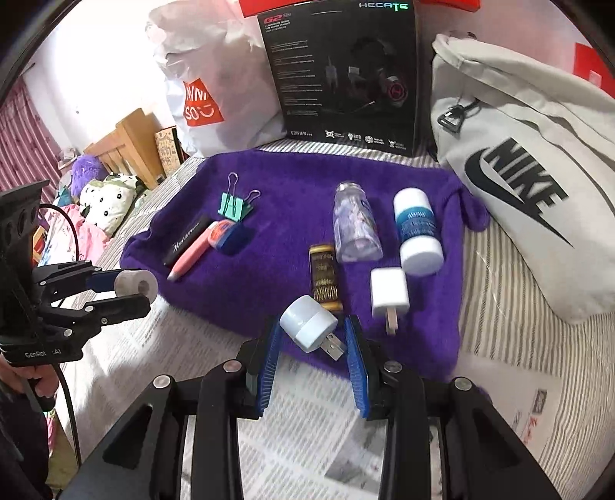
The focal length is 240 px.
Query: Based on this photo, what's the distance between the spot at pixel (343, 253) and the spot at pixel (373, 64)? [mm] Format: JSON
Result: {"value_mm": 239}
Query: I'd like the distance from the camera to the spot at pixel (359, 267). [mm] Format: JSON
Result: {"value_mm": 202}
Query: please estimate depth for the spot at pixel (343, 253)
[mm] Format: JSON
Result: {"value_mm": 197}
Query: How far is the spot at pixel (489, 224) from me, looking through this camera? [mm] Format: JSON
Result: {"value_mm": 210}
